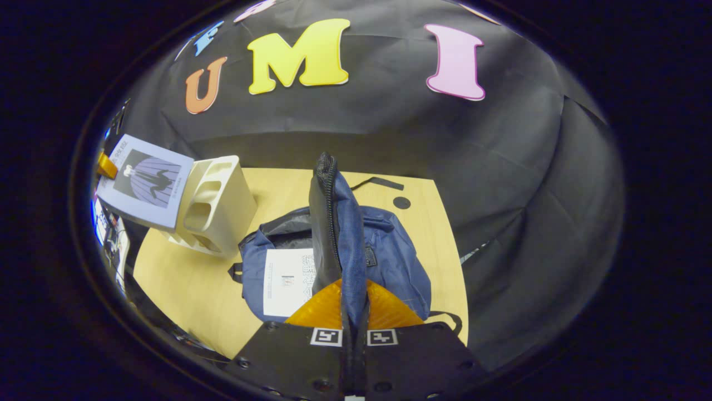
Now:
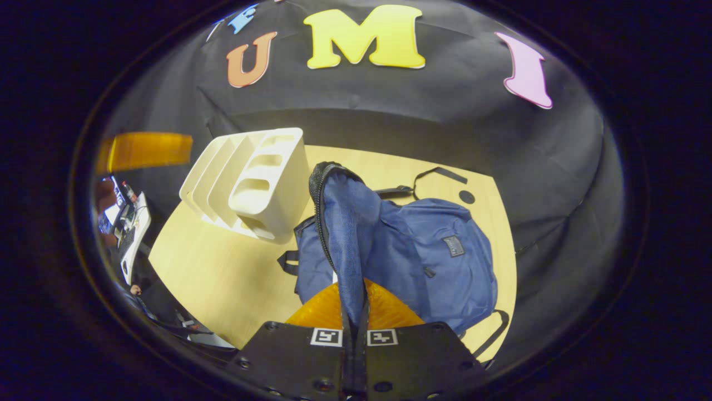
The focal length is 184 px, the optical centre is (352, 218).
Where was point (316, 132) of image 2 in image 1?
[258, 155]
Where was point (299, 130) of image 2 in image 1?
[236, 158]
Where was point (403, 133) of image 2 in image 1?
[334, 148]
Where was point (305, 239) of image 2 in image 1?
[246, 252]
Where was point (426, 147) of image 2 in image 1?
[358, 160]
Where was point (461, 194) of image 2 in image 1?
[396, 200]
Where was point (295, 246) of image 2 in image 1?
[240, 259]
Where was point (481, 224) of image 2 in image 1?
[415, 228]
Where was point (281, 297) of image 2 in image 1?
[233, 302]
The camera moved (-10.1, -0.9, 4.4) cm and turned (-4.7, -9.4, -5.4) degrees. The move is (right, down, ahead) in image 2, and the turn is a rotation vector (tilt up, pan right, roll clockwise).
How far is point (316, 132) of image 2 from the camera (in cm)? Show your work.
Same point in image 1: (258, 155)
Lens distortion: too large to triangulate
Estimated depth ≈ 62.0 cm
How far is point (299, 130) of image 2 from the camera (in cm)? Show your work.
Same point in image 1: (236, 158)
Lens distortion: too large to triangulate
Estimated depth ≈ 37.9 cm
